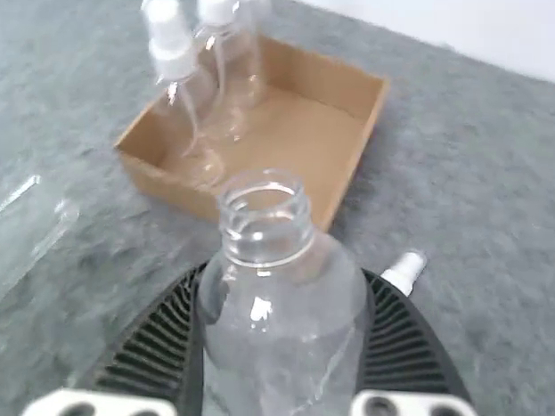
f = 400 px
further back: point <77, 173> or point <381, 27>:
point <381, 27>
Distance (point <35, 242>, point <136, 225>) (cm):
7
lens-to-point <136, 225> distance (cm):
33
